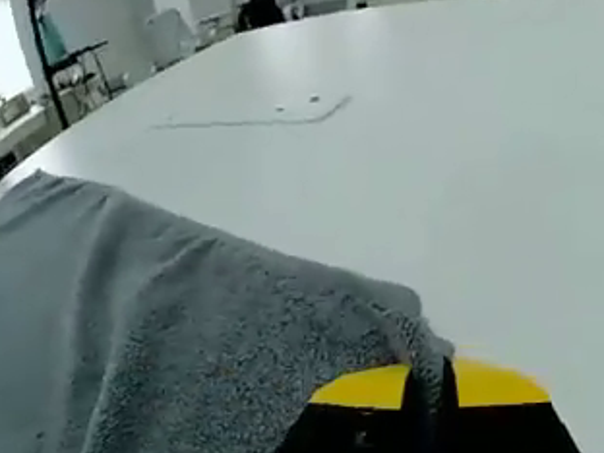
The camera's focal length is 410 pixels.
**Question:** Give me the depth of the point at (409,355). Roughly is fine. Tell me briefly.
**Answer:** Somewhere near 118 millimetres.

**Question:** The point at (572,312) or the point at (177,41): which one is farther away from the camera? Tell me briefly.
**Answer:** My answer is the point at (177,41).

**Question:** Depth ordering question: the point at (361,362) in front of the point at (355,68) relative to the camera?
**Answer:** yes

**Question:** How far would I have to move to get from the point at (361,362) to the point at (376,169) in a straight line? Roughly is fine. Tell me briefly.
**Answer:** About 133 millimetres apart.

